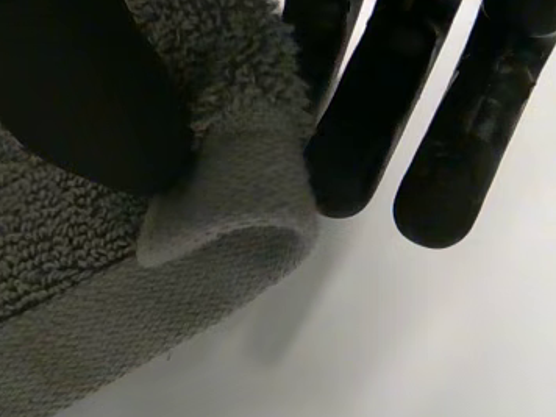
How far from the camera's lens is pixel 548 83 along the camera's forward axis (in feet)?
1.090

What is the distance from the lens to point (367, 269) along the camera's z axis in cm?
22.5

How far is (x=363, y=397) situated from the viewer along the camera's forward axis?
209mm

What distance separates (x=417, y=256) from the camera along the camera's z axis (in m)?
0.238

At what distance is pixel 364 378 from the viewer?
0.694 ft

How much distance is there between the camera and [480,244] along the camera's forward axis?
0.260m

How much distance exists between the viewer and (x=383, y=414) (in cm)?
21.1

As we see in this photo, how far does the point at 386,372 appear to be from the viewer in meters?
0.217
